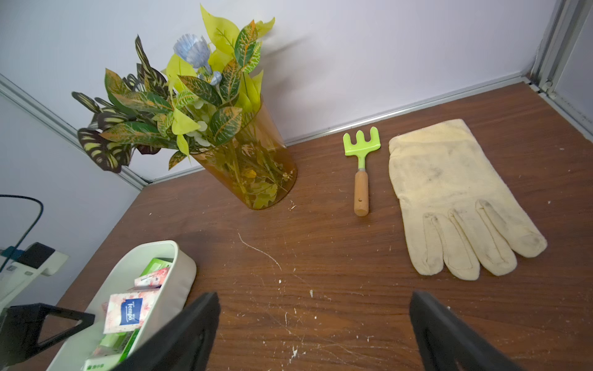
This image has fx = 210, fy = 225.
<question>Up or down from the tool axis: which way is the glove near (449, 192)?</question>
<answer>down</answer>
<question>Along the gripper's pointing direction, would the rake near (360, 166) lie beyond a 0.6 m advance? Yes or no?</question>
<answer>no</answer>
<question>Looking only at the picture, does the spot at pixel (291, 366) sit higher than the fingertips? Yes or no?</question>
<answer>no</answer>
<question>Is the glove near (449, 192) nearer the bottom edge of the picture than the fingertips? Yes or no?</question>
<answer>no</answer>
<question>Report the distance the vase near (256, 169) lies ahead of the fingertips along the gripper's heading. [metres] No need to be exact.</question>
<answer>~0.30 m</answer>
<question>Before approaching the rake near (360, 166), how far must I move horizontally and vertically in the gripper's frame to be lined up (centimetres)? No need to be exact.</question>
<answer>right by 10 cm and down by 6 cm</answer>
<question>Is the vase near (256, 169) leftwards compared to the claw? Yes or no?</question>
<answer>yes</answer>
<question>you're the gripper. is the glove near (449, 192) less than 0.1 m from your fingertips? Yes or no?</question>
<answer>no</answer>
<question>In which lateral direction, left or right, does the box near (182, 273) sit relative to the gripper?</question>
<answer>left</answer>
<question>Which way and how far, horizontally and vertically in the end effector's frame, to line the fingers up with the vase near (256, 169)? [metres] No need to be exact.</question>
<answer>left by 0.10 m and down by 0.06 m</answer>
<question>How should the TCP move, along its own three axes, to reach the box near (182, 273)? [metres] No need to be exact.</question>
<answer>left by 0.22 m, down by 0.21 m and forward by 0.20 m</answer>
